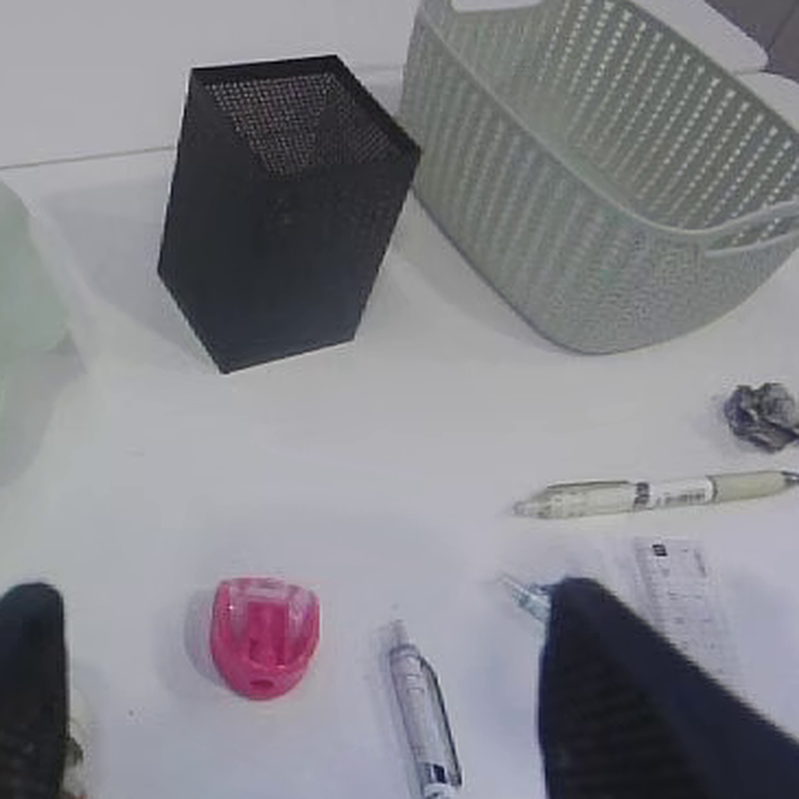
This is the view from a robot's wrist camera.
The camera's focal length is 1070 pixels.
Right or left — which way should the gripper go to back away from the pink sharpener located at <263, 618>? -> Right
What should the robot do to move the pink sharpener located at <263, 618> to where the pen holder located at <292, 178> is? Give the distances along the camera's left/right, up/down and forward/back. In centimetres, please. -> 1.0 cm right, then 15.7 cm up, then 2.8 cm forward
